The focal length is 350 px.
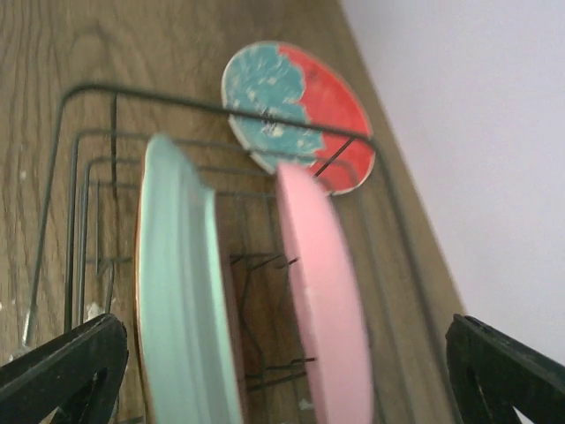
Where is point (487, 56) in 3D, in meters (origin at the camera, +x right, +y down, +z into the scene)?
(0.264, -0.199, 0.434)

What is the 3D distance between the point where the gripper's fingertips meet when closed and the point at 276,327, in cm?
23.9

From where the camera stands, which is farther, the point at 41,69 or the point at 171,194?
the point at 41,69

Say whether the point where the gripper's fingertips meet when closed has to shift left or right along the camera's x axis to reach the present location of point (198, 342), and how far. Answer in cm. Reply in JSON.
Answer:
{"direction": "left", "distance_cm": 3.1}

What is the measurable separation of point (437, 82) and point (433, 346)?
0.361m

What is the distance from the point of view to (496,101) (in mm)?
429

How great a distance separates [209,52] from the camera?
0.417 metres

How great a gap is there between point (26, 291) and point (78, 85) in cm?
18.3

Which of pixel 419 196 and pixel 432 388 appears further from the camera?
pixel 419 196

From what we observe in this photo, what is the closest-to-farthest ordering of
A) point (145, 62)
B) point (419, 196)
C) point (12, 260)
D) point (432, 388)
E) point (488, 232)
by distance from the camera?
point (12, 260)
point (145, 62)
point (432, 388)
point (488, 232)
point (419, 196)

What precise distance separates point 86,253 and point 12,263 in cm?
4.6

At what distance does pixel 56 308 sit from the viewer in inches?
9.52

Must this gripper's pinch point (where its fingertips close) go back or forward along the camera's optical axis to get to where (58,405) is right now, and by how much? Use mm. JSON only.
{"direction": "back", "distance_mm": 26}

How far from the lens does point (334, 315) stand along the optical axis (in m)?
0.148

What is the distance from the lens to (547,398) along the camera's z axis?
0.195 feet

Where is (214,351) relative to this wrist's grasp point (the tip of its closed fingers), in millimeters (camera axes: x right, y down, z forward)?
(-26, 16, 30)

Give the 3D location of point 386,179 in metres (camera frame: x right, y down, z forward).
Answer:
(0.150, -0.046, 0.490)

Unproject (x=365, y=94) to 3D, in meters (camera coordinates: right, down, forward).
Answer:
(0.138, -0.190, 0.558)

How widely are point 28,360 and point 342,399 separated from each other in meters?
0.122

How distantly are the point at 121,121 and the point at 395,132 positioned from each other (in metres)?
0.411

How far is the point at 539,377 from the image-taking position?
61 millimetres

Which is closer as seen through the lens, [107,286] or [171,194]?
[171,194]

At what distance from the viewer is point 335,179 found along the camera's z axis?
0.417 metres

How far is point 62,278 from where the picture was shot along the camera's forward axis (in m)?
0.251

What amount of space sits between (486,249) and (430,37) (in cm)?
31.2

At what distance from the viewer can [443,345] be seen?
42.1 cm

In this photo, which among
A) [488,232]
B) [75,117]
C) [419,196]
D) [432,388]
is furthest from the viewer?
[419,196]
